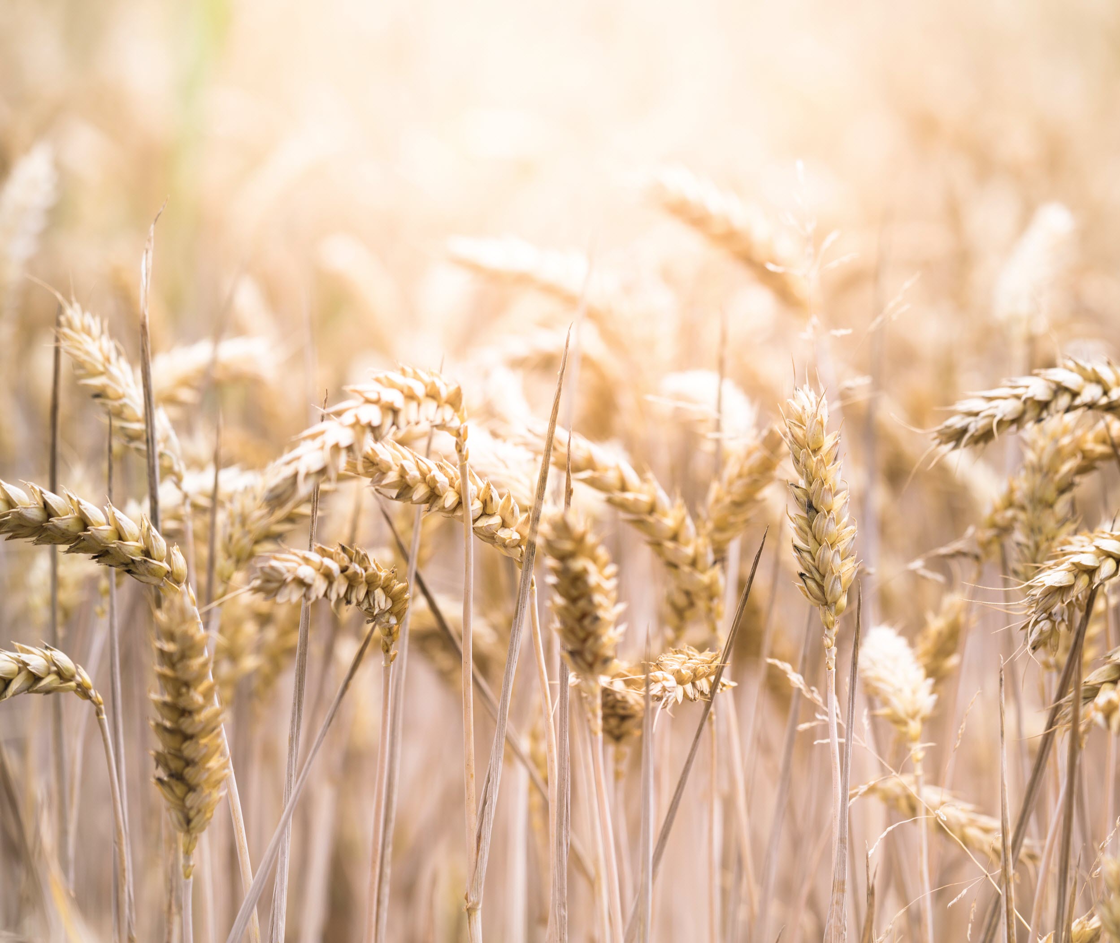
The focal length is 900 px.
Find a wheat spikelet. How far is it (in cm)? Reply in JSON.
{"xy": [187, 720], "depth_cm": 24.4}
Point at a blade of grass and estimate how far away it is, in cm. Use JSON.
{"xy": [512, 663], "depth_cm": 26.4}
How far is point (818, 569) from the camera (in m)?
0.27
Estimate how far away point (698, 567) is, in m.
0.32
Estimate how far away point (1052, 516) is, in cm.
32.5
